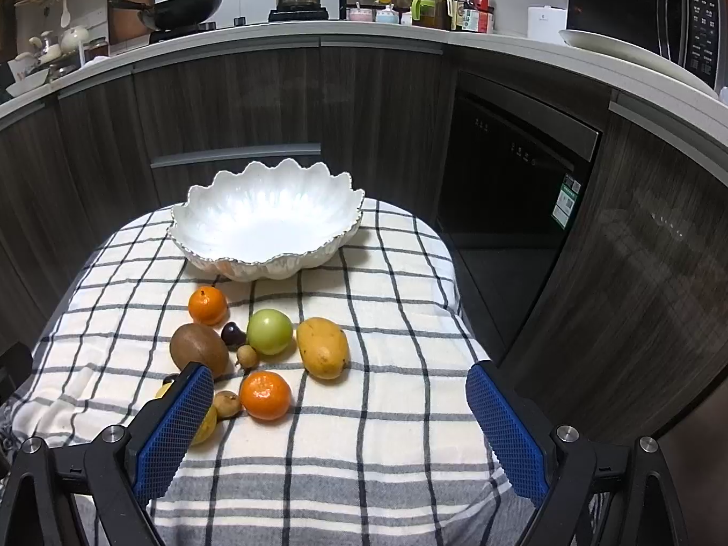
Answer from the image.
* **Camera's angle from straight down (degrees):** 50
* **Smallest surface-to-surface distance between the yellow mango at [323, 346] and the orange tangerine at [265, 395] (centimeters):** 3.1
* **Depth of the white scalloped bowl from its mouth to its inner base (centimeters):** 6.3
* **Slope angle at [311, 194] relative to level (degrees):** 46
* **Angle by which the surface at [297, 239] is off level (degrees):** 2
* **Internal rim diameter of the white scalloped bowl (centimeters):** 27.2
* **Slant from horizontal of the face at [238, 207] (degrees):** 38
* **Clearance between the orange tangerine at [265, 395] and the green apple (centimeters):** 3.7
